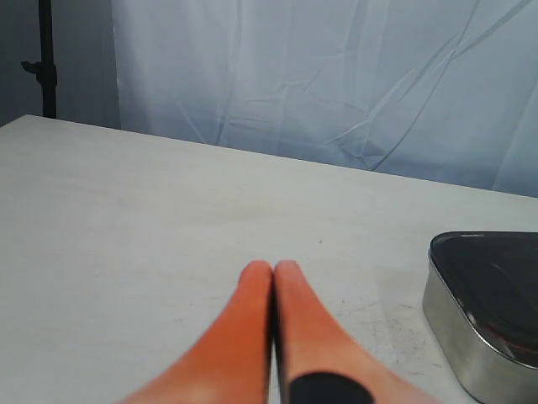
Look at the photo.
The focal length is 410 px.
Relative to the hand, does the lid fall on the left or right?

right

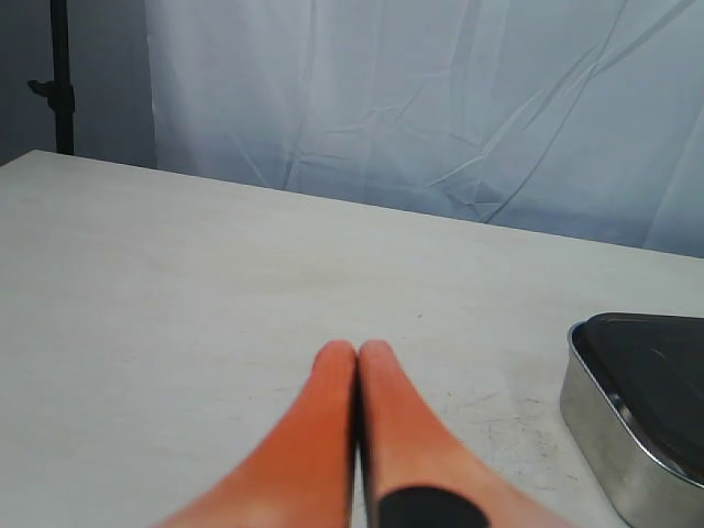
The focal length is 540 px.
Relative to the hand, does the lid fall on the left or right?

right

